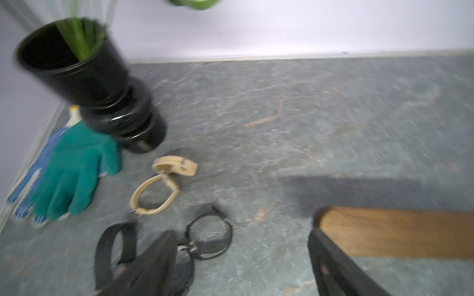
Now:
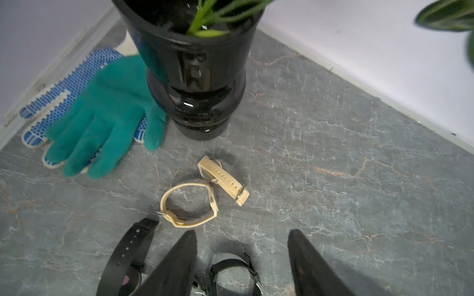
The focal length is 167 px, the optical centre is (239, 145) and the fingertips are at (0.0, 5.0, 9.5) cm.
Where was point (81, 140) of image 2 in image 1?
[56, 190]
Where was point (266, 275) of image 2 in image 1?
[236, 216]
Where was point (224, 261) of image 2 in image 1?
[196, 219]
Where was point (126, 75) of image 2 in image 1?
[78, 136]
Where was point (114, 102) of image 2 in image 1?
[74, 157]
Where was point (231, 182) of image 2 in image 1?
[173, 160]
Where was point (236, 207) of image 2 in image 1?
[194, 181]
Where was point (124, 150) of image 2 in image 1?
[93, 184]
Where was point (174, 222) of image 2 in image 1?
[147, 211]
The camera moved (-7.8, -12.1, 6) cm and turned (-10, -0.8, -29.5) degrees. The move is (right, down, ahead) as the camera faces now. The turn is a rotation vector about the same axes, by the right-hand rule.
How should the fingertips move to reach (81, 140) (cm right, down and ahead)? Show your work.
Same point in image 1: (56, 190)
Lens distortion: small
Corrected for the turn = (56, 190) rotated by (10, 0.8, 29.5) degrees = (67, 66)
Parallax in y = 66 - 140 = -74 px
Pixels from centre = 66 - 145 = -79 px
Depth = (focal length * move down - pixels from centre * move ahead) / parallax = (167 * (-12.1) - (-79) * 6) / (-74) = (-2020.7 - (-474)) / (-74) = -1546.7 / (-74) = 20.9 cm
Right of the camera = (x - centre x) * depth / focal length = (81 - 239) * 20.9 / 167 = -19.8 cm
Down from the camera = (y - centre y) * depth / focal length = (140 - 145) * 20.9 / 167 = -0.6 cm
From the fingertips = (right, down, depth) - fingertips = (-19.8, -0.6, 20.9) - (0.0, 5.0, 9.5) = (-19.8, -5.6, 11.4) cm
Would the fingertips close on that exact spot? no
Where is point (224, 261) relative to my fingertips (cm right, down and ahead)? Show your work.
Same point in image 1: (196, 219)
Lens distortion: small
Corrected for the turn = (196, 219) rotated by (10, 0.8, 29.5) degrees = (178, 159)
Parallax in y = 159 - 261 = -102 px
Pixels from centre = 159 - 145 = 14 px
Depth = (focal length * move down - pixels from centre * move ahead) / parallax = (167 * (-12.1) - 14 * 6) / (-102) = (-2020.7 - 84) / (-102) = -2104.7 / (-102) = 20.6 cm
Right of the camera ≈ -1.8 cm
Down from the camera ≈ 13.5 cm
From the fingertips = (right, down, depth) - fingertips = (-1.8, 13.5, 20.6) - (0.0, 5.0, 9.5) = (-1.8, 8.5, 11.1) cm
Would the fingertips close on that exact spot? no
